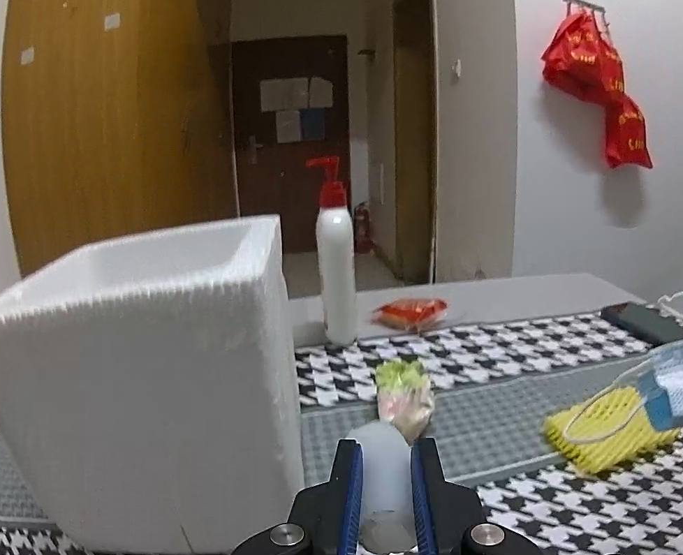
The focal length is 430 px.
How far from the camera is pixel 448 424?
0.317m

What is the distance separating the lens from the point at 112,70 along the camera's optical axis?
1.200m

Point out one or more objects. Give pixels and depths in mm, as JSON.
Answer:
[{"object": "small green-and-pink packet", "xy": [406, 396], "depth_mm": 312}, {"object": "translucent white silicone tube", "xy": [385, 484], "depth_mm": 105}, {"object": "white foam box", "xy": [130, 407], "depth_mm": 175}]

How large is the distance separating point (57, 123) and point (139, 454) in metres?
1.527

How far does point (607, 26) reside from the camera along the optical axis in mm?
1230

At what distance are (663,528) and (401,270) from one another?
2926mm

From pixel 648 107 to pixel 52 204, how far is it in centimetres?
231.3

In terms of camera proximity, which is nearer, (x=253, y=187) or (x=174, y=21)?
(x=174, y=21)

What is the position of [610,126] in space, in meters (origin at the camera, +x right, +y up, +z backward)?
(0.978, 0.613, -1.321)

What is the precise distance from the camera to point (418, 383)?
32.9cm

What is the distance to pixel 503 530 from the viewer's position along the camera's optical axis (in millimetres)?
69

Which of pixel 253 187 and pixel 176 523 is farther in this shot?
pixel 253 187

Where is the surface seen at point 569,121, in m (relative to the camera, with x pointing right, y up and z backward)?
(0.800, 0.596, -1.334)

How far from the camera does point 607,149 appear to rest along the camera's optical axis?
1.343 m

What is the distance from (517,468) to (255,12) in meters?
4.184

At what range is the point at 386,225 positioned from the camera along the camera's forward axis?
331.9cm

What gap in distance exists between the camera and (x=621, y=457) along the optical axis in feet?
0.780

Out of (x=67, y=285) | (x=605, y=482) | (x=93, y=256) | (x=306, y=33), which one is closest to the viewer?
(x=605, y=482)
